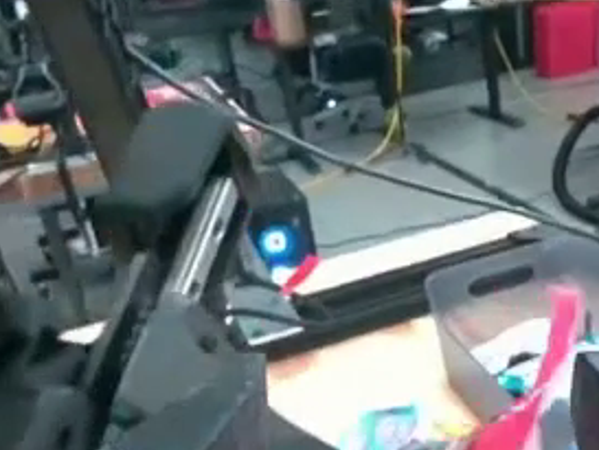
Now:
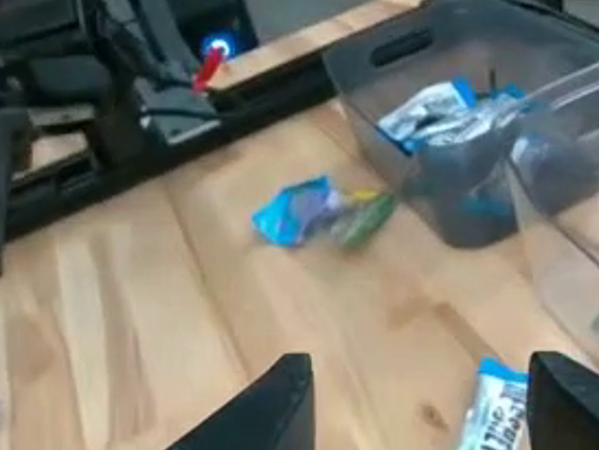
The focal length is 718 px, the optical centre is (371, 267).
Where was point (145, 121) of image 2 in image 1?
[229, 320]
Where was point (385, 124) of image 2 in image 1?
[478, 355]
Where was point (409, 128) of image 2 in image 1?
[502, 362]
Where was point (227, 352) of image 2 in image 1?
out of view
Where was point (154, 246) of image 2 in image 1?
out of view
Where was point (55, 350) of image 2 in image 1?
out of view
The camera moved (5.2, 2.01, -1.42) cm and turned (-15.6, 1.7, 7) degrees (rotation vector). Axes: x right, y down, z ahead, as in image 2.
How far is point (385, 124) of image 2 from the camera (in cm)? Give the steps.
Same point in image 1: (478, 355)
Lens distortion: small
Corrected for the turn = (478, 355) rotated by (15.6, -1.7, -7) degrees = (455, 146)
Parallax in x = 455 - 385 = 70 px
Pixels from centre = 455 - 371 = 84 px
Depth = (focal length * move right - pixels from centre * move ahead) / parallax = (718 * 5.2 - 84 * (-1.42)) / 70 = (3733.6 - (-119.28)) / 70 = 3852.88 / 70 = 55.0 cm
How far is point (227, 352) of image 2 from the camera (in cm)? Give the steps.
Same point in image 1: out of view, so can't triangulate
Depth ~ 43.0 cm
